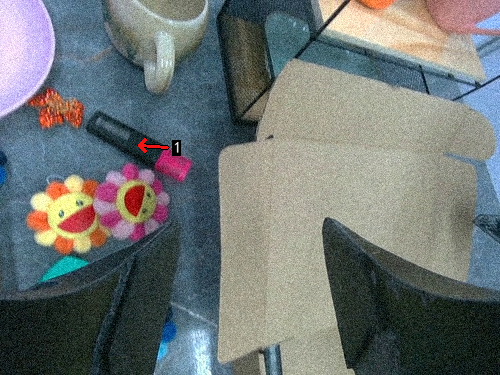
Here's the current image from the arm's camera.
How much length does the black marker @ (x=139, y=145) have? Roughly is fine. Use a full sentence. The longest side of the black marker @ (x=139, y=145) is approximately 11 cm.
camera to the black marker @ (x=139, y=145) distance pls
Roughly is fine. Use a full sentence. The camera's distance to the black marker @ (x=139, y=145) comes out to 30 cm.
